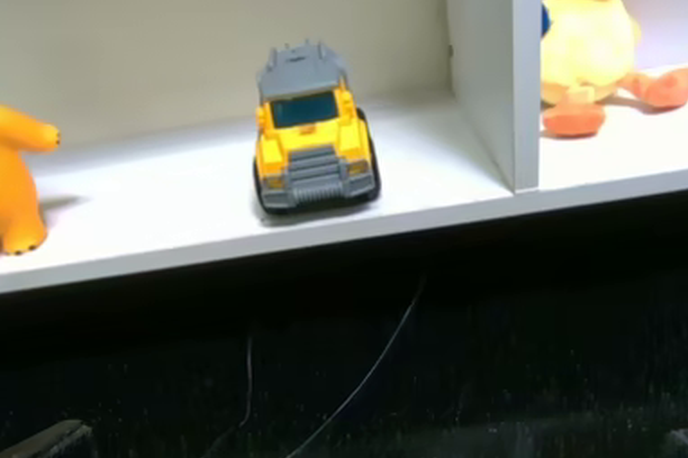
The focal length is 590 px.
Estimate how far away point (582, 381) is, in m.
0.31
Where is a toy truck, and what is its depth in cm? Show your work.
Pixel: (314, 164)
Edge pixels: (260, 132), (364, 118)
Apparent size = √((364 − 260)² + (132 − 118)²) = 105 px
Actual size ≈ 5.3 cm
Depth = focal length × actual size / apparent size = 590 × 5.3 / 105 = 29.8 cm
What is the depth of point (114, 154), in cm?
43.6
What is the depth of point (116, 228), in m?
0.33
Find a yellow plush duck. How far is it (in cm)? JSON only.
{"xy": [591, 33], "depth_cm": 32.2}
